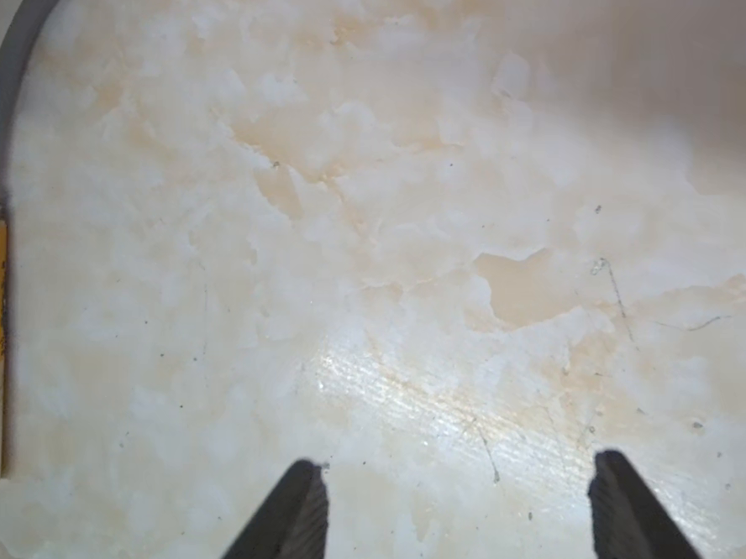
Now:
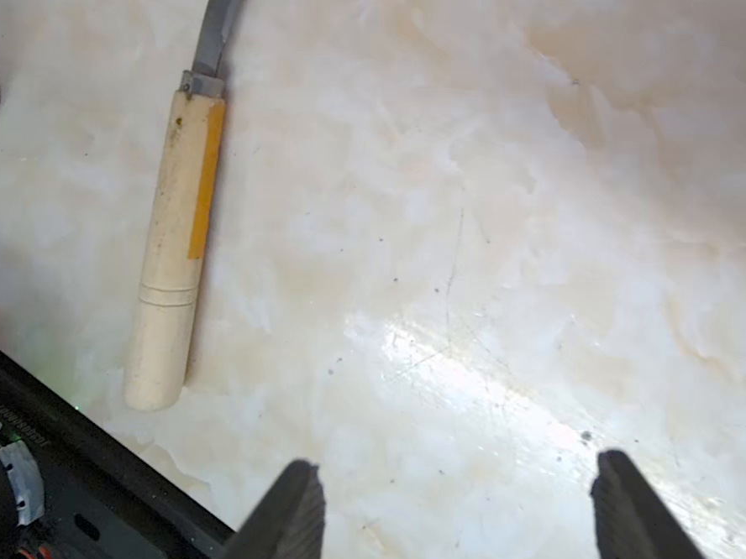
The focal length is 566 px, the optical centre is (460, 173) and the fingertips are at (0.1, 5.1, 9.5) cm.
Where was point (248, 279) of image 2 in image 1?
[46, 373]
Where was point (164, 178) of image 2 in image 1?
out of view
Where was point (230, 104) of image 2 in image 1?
[11, 222]
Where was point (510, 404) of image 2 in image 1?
[263, 449]
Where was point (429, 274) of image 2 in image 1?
[187, 345]
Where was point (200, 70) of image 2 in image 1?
out of view
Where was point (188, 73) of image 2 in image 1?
out of view
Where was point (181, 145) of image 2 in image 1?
out of view
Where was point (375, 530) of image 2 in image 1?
out of view
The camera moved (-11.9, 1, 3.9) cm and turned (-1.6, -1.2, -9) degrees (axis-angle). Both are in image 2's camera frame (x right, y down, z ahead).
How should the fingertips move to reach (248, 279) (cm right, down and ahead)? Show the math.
Match in image 1: (46, 373)
Lens distortion: small
Without the rotation = (46, 373) rotated by (1.6, 1.2, 9) degrees = (43, 288)
Parallax in x = 43 - 248 = -205 px
Pixels from centre = 43 - 460 = -417 px
Depth = (focal length · move right - pixels from centre · move ahead) / parallax = (566 · (-11.9) - (-417) · 3.9) / (-205) = (-6735.4 - (-1626.3)) / (-205) = -5109.1 / (-205) = 24.9 cm
Right of the camera ≈ -9.3 cm
Down from the camera ≈ 4.3 cm
From the fingertips = (right, down, depth) - fingertips = (-9.3, 4.3, 24.9) - (0.1, 5.1, 9.5) = (-9.4, -0.8, 15.4) cm
Between the fingers? no
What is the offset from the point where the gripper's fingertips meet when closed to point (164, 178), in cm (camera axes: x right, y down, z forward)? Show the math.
Match in image 1: out of view, so can't triangulate
Estimated depth ≈ 23.6 cm
Right of the camera = (x - centre x) · depth / focal length = (164 - 460) · 23.6 / 566 = -12.3 cm
Down from the camera = (y - centre y) · depth / focal length = (178 - 173) · 23.6 / 566 = 0.2 cm
From the fingertips = (right, down, depth) - fingertips = (-12.3, 0.2, 23.6) - (0.1, 5.1, 9.5) = (-12.4, -4.9, 14.1) cm
Between the fingers? no
